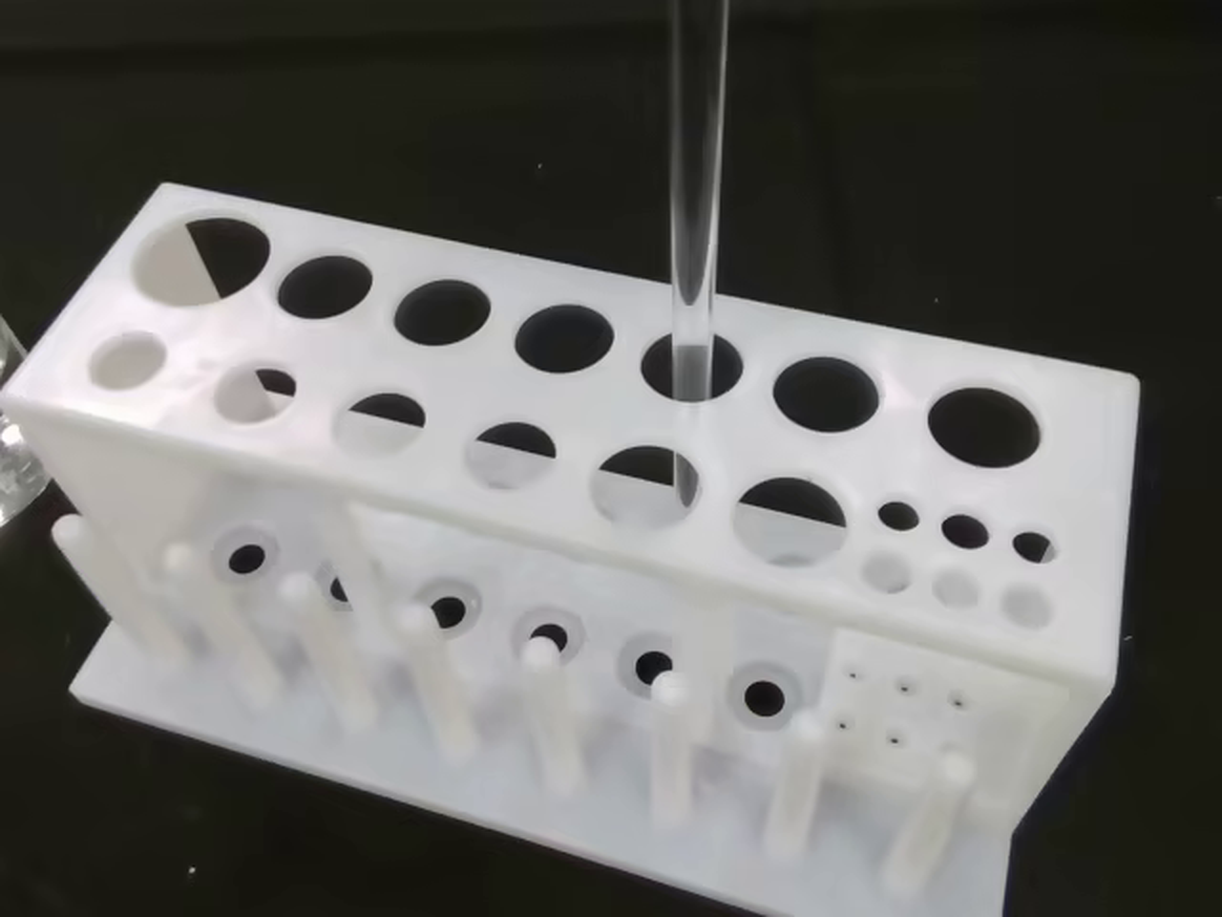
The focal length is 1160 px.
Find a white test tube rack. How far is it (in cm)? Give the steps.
Position in the image: (575, 497)
Edges: (45, 464), (1114, 677)
Apparent size = √((1114 - 45)² + (677 - 464)²) = 1090 px
Actual size ≈ 22.5 cm
Distance = focal length × actual size / apparent size = 1160 × 22.5 / 1090 = 23.9 cm
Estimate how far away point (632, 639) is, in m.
0.300
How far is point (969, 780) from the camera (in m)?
0.212
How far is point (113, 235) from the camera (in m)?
0.399
